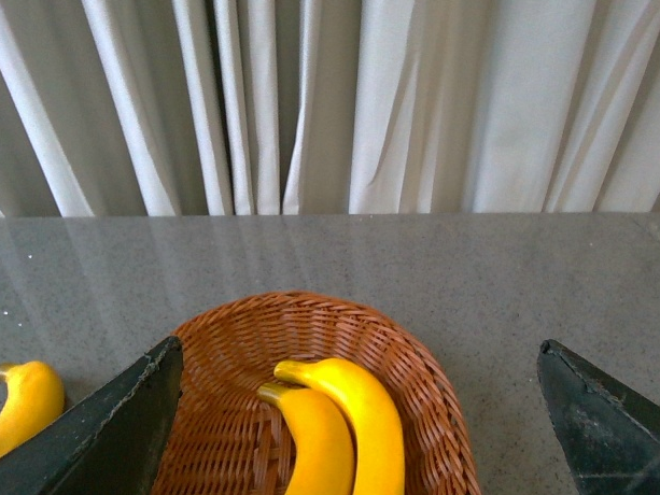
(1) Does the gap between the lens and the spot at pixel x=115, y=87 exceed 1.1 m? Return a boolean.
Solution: False
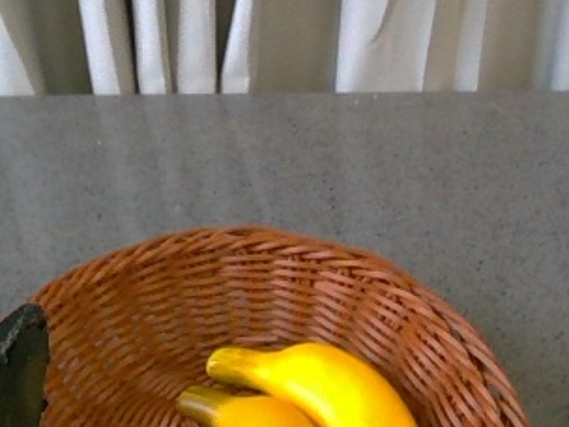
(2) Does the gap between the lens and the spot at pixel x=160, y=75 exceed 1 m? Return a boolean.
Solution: False
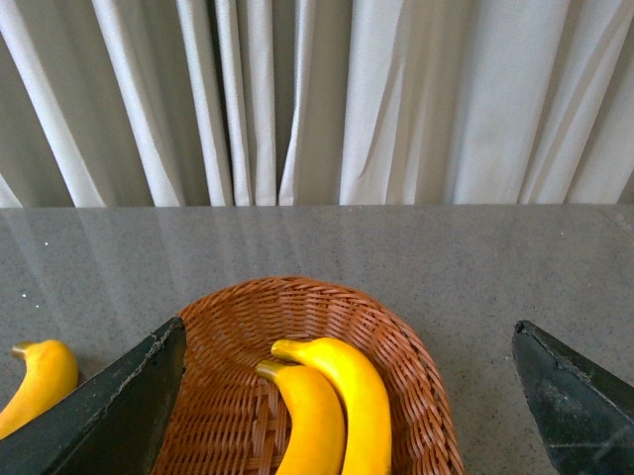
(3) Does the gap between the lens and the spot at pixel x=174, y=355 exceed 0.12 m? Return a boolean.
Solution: False
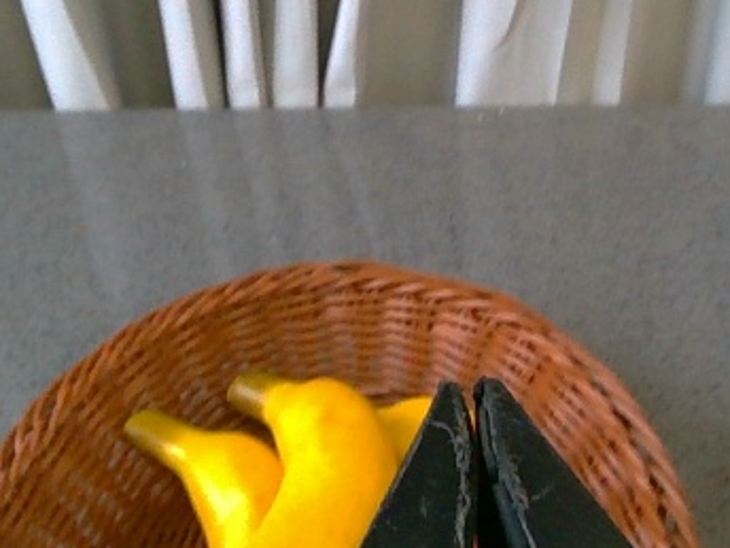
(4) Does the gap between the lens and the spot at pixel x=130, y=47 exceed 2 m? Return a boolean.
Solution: False
